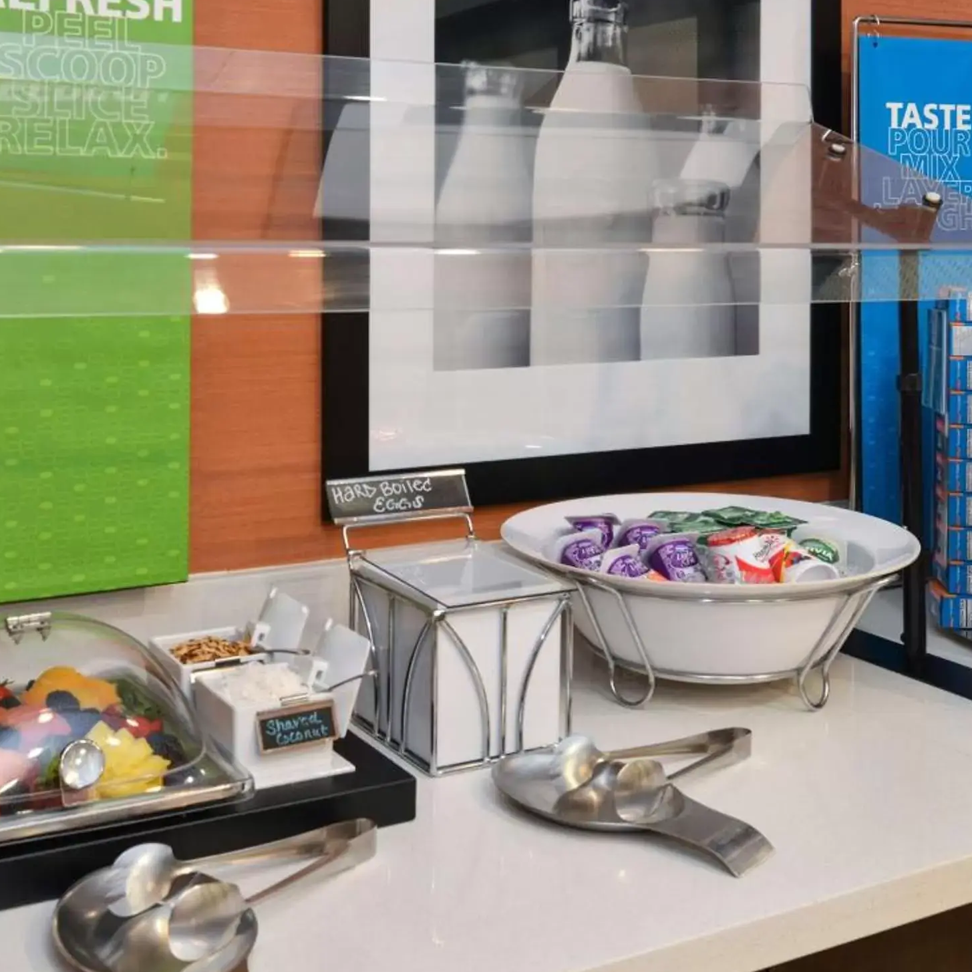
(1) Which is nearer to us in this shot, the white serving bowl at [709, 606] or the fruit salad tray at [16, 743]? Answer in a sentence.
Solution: Checking the white serving bowl at [709, 606] against the fruit salad tray at [16, 743], the one with less depth is the fruit salad tray.
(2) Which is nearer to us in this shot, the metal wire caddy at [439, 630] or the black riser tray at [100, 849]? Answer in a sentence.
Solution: Checking the metal wire caddy at [439, 630] against the black riser tray at [100, 849], the one with less depth is the black riser tray.
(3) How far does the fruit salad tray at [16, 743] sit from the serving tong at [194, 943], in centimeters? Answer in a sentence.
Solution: The serving tong at [194, 943] and the fruit salad tray at [16, 743] are 24.1 centimeters apart.
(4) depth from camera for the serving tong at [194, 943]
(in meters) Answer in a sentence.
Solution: The z-distance from the camera to the serving tong at [194, 943] is 1.403 meters.
